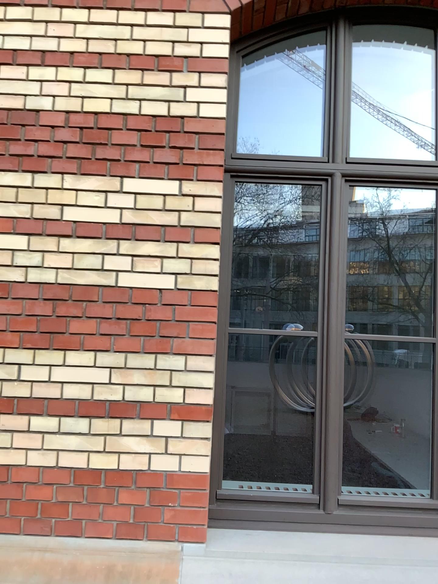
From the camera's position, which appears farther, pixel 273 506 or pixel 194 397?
pixel 273 506

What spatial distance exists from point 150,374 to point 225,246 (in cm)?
72

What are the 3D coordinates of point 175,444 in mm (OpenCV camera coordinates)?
(-180, 675, 2057)

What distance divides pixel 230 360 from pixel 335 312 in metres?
0.57

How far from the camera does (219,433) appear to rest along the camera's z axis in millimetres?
2438

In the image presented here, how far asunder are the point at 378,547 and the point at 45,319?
1728 mm

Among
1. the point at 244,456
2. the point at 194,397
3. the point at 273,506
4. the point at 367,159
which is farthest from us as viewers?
the point at 244,456

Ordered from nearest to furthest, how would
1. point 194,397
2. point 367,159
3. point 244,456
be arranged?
point 194,397 → point 367,159 → point 244,456

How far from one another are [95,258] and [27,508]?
109 cm

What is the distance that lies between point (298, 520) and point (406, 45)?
2663 mm

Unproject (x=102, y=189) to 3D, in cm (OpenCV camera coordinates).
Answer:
(-51, -43, 215)

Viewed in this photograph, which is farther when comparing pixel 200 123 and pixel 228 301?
pixel 228 301

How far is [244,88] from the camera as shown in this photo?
10.8 ft

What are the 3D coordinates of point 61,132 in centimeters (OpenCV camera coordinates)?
(-70, -69, 217)

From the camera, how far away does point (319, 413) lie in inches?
92.0

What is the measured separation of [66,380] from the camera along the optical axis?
2078 mm

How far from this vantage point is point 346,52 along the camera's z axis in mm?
2525

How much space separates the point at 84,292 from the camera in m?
2.11

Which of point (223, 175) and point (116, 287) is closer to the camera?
point (116, 287)

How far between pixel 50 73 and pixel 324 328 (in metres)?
1.73

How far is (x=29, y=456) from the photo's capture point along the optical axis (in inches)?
80.9

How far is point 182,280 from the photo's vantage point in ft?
6.91

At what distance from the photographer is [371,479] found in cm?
356
